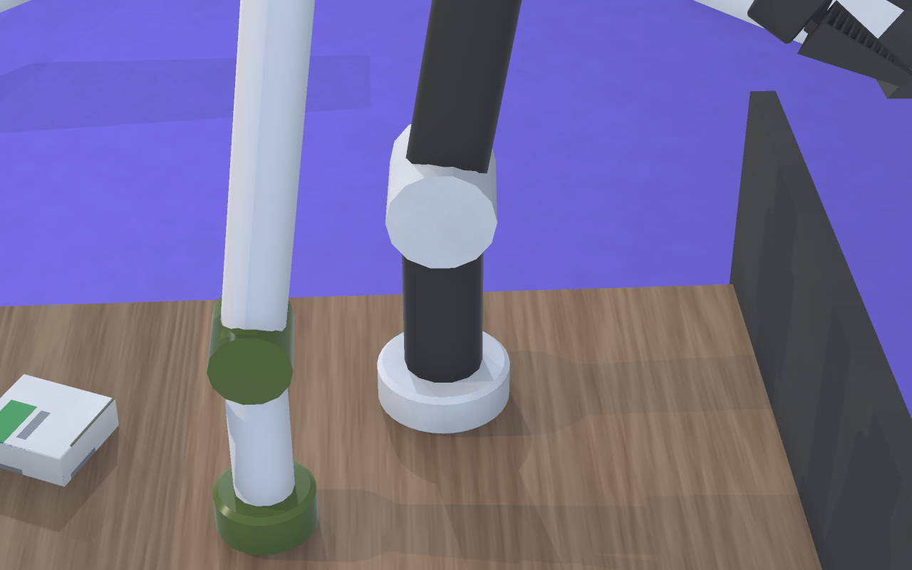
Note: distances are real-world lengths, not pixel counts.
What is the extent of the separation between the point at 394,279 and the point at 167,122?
2.142ft

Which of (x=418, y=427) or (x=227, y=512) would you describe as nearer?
(x=227, y=512)

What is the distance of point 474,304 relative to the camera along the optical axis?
1.25 metres

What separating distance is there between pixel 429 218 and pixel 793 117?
205.9 centimetres

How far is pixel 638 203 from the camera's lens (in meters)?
2.88

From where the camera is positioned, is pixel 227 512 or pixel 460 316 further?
pixel 460 316

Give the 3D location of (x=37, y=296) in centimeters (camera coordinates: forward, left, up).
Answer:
(267.1, 64.8, -1.7)

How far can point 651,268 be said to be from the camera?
272.7 centimetres

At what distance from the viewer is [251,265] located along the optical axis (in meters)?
1.05

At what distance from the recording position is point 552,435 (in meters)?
1.28

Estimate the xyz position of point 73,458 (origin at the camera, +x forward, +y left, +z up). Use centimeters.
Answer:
(123.8, 27.4, -12.5)

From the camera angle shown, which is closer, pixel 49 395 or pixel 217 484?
pixel 217 484

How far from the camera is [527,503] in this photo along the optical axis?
122.0cm

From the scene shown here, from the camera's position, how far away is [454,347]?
1259 millimetres

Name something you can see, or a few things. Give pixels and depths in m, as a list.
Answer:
- box (52, 428): 1.248 m

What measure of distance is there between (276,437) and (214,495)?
0.250ft

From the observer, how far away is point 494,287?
268.7cm

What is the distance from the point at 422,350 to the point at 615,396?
0.16m
